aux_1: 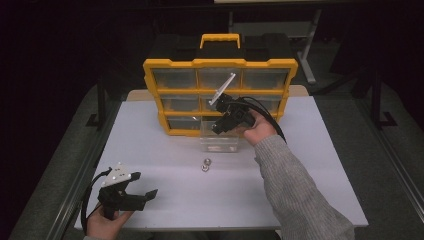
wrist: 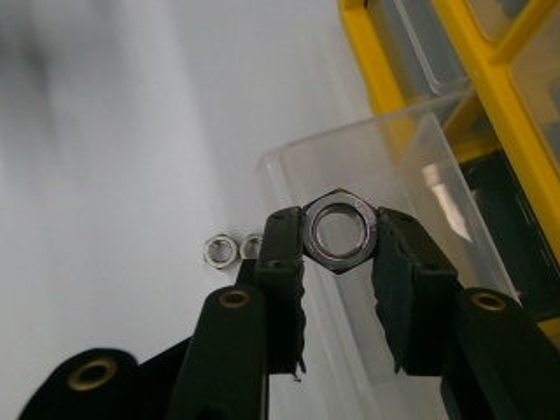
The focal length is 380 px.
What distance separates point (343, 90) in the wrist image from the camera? 11.0 inches, roughly.
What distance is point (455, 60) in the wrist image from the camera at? Point (455, 60) in the wrist image sits about 6.4 inches away.
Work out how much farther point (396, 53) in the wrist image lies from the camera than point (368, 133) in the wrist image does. It's 2.7 inches deeper.
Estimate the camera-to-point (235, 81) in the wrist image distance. Roughly 11.3 inches.
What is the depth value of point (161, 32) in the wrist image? Its depth is about 12.0 inches.
